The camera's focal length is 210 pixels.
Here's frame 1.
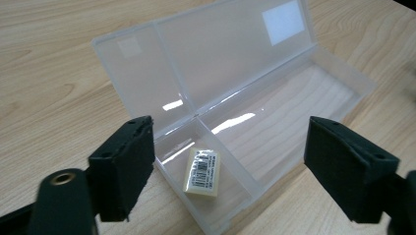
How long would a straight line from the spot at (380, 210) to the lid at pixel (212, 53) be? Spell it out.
fourteen centimetres
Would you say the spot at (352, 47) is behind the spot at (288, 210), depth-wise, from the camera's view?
yes
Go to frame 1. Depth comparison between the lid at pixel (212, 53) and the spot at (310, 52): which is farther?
the spot at (310, 52)
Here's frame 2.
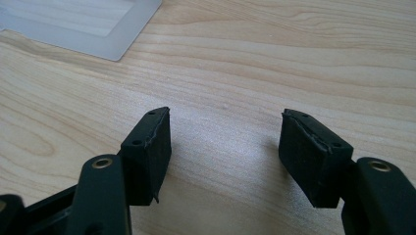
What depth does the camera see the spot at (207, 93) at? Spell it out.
thirteen centimetres
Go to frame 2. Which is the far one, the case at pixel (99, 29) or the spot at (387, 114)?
the case at pixel (99, 29)
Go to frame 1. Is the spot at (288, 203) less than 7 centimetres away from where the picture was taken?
no
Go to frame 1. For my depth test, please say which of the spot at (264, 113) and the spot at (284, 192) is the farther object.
the spot at (264, 113)
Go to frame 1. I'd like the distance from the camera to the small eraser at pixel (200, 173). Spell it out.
fifteen centimetres
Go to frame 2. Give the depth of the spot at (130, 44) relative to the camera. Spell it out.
fourteen centimetres
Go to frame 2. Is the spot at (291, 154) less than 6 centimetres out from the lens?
no
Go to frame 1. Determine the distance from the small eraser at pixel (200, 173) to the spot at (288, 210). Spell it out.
seven centimetres
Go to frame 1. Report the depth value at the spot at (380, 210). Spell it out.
seven centimetres
